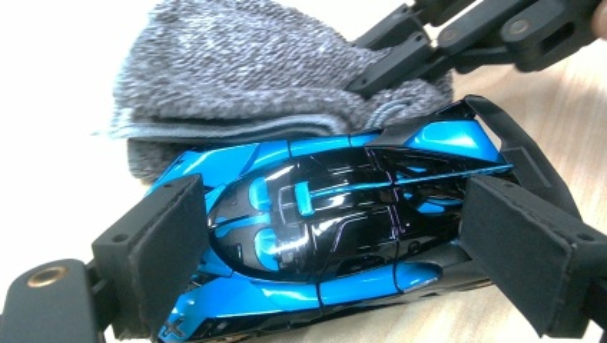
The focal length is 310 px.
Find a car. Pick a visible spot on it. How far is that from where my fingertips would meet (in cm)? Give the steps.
Where the fingertips would meet: pixel (330, 192), depth ≈ 11.4 cm
Car: pixel (331, 225), depth ≈ 9.3 cm
Ahead = object depth - fingertip depth = 9.3 - 11.4 = -2.1 cm
Right of the fingertips ≈ -0.1 cm
Down from the fingertips ≈ 0.9 cm
Straight-line distance = √(ahead² + right² + down²) = √((-2.1)² + (-0.1)² + 0.9²) = 2.3 cm
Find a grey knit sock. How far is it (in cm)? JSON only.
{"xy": [239, 69], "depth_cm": 12.2}
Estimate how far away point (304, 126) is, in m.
0.123
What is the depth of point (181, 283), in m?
0.074
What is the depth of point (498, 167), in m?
0.111
